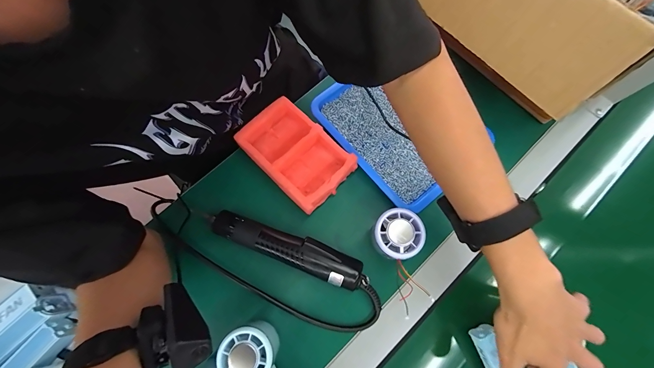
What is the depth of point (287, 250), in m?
0.339
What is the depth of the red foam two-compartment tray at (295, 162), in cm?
38.9
